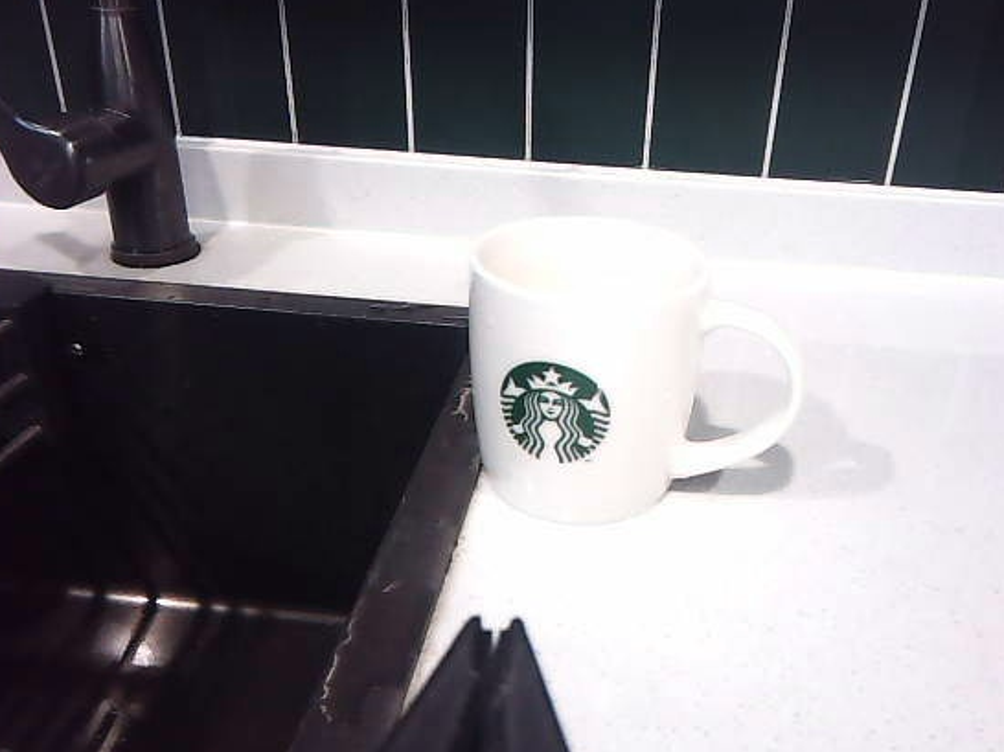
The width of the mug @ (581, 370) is 11.6 cm.
